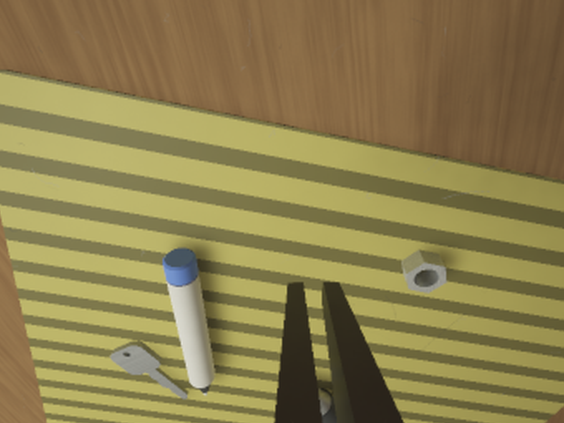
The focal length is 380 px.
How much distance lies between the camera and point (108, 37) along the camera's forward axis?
0.388ft

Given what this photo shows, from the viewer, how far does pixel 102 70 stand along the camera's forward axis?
0.124 meters

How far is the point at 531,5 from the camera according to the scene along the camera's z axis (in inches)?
4.43

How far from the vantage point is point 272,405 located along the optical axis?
24.1 centimetres

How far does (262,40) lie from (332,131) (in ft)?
0.132

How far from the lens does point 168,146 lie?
14.0cm

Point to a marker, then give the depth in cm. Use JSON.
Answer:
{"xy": [189, 316], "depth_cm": 17.4}

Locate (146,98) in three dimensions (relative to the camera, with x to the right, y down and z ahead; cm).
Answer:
(-4.7, -4.0, 12.9)

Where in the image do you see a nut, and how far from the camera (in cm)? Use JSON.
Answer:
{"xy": [425, 277], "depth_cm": 17.3}

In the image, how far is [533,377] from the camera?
0.723 feet

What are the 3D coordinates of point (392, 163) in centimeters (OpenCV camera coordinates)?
(4.1, -1.9, 14.3)

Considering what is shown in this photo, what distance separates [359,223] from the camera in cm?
16.0

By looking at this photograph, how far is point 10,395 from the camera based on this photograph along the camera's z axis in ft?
0.793
